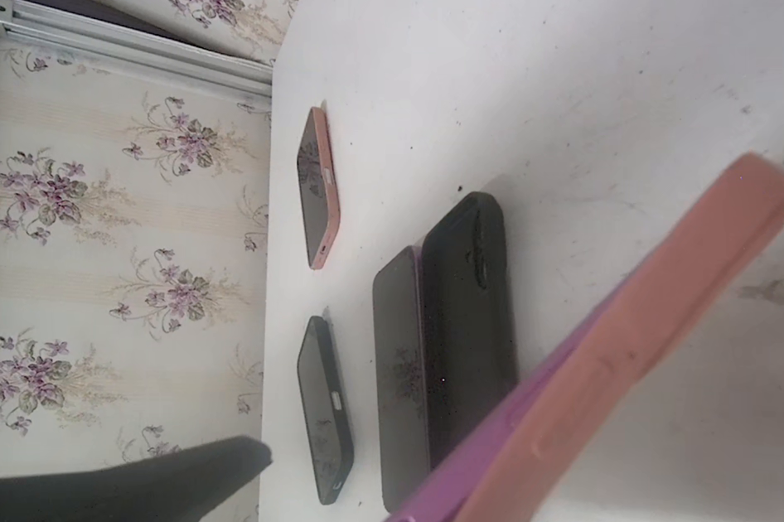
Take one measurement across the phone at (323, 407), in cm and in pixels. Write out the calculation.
True size ≈ 15.2 cm
Edges: (308, 321), (339, 491)
Size in pixels = √((339 - 308)² + (491 - 321)²) = 173 px
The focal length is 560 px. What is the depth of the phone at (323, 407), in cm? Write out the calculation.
Depth = focal length × true size / size in pixels = 560 × 15.2 / 173 = 49.2 cm
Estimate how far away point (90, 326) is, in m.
0.741
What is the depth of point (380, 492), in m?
0.359
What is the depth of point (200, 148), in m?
0.838
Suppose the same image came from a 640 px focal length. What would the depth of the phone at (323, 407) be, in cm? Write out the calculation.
Depth = focal length × true size / size in pixels = 640 × 15.2 / 173 = 56.2 cm
